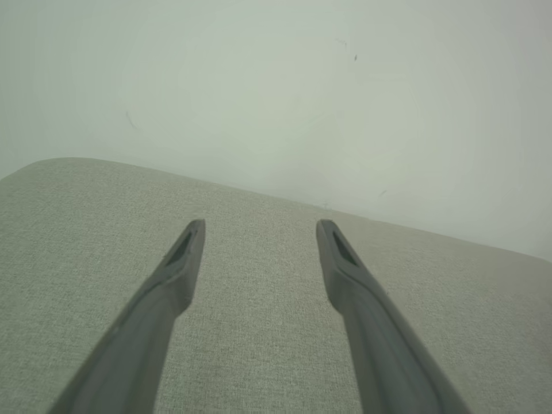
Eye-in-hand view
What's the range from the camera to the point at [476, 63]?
0.524 metres
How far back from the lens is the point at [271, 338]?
0.237 metres
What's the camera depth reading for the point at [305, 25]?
0.471 metres
